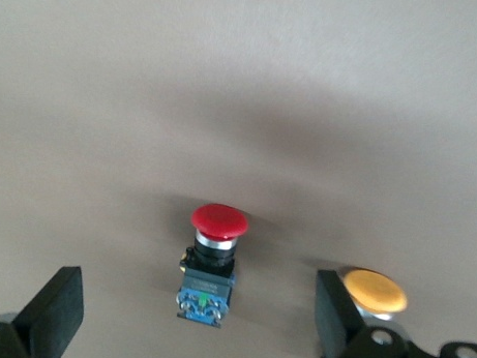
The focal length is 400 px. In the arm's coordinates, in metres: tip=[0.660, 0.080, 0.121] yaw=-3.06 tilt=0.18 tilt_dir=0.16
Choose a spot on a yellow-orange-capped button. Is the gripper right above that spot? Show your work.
Yellow-orange-capped button: pixel (375, 292)
Spot straight below the gripper: (243, 195)
Error right in the image ≈ 0.088 m
Error up in the image ≈ -0.055 m
Image right, in the arm's axes = (cos(yaw), sin(yaw)) = (cos(-3.06), sin(-3.06)) = (-0.997, -0.082)
Image up, in the arm's axes = (-sin(yaw), cos(yaw)) = (0.082, -0.997)
Move = error right · image right + error up · image up = 0.088 · (-0.997, -0.082) + (-0.055) · (0.082, -0.997) = (-0.092, 0.048) m
Target = tip + move = (0.660, 0.080) + (-0.092, 0.048) = (0.568, 0.128) m
Distance to move = √((-0.092)² + 0.048²) = 0.104 m
Lined up (within 0.02 m)? 0.104 ≥ 0.02, so no
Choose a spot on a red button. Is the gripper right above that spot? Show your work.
Red button: pixel (220, 222)
Spot straight below the gripper: (243, 195)
Error right in the image ≈ -0.012 m
Error up in the image ≈ -0.014 m
Image right, in the arm's axes = (cos(yaw), sin(yaw)) = (cos(-3.06), sin(-3.06)) = (-0.997, -0.082)
Image up, in the arm's axes = (-sin(yaw), cos(yaw)) = (0.082, -0.997)
Move = error right · image right + error up · image up = -0.012 · (-0.997, -0.082) + (-0.014) · (0.082, -0.997) = (0.011, 0.015) m
Target = tip + move = (0.660, 0.080) + (0.011, 0.015) = (0.671, 0.095) m
Distance to move = √(0.011² + 0.015²) = 0.019 m
Lined up (within 0.02 m)? 0.019 < 0.02, so yes
